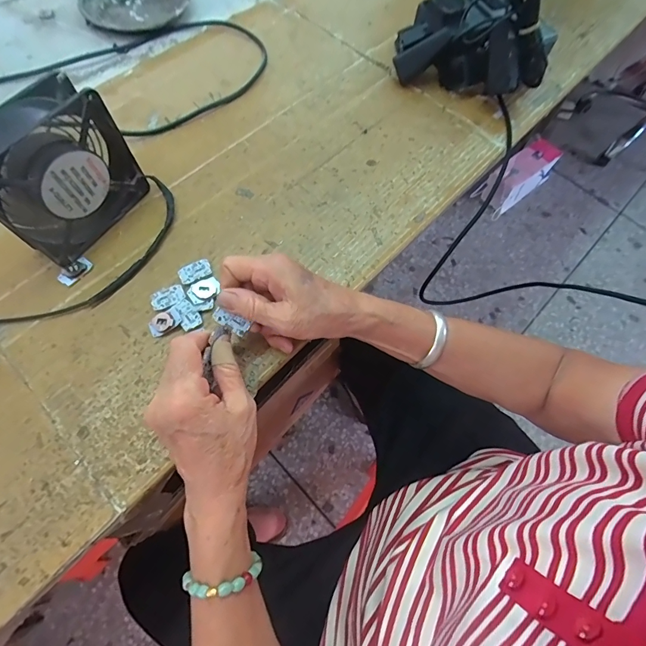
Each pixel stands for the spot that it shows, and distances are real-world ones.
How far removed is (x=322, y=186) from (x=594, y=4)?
585 mm

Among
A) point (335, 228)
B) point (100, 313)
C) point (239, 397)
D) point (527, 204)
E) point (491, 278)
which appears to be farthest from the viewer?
point (527, 204)

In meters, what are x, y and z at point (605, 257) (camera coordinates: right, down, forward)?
(1.005, -0.234, 1.319)

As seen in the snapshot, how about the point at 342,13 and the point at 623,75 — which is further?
the point at 623,75

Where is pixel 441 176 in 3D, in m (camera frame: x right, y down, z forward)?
(0.136, -0.168, 0.423)

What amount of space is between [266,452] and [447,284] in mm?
771

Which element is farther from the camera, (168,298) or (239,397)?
(168,298)

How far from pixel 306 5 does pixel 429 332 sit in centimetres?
51.4

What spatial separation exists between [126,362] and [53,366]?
6.0 centimetres

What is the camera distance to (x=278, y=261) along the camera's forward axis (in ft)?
0.963

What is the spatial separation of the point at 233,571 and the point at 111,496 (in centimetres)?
11.0

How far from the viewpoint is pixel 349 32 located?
0.512 metres

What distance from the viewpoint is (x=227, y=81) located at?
46.1 cm

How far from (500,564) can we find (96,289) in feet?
1.274

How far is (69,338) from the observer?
34.1 centimetres

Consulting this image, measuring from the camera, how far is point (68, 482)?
299mm

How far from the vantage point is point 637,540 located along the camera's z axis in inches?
7.41

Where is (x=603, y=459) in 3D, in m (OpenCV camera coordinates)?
(0.182, 0.088, 0.246)

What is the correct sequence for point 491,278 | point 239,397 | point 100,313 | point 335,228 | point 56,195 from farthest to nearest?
point 491,278
point 335,228
point 100,313
point 56,195
point 239,397

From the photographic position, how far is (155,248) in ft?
1.226

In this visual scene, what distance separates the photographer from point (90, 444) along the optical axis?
1.015 ft

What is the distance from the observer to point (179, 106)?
0.451 m

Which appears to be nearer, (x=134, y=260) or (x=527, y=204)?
(x=134, y=260)
